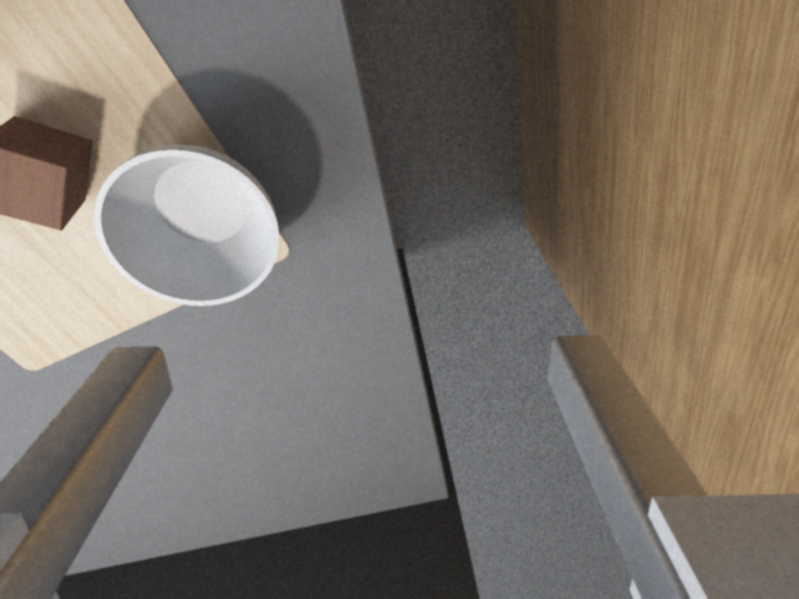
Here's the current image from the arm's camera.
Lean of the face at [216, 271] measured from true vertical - 28 deg
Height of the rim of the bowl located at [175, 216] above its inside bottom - 0.049 metres
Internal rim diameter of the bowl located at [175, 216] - 0.116 metres
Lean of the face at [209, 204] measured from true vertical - 90 deg
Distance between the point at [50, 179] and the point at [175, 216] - 0.090 metres
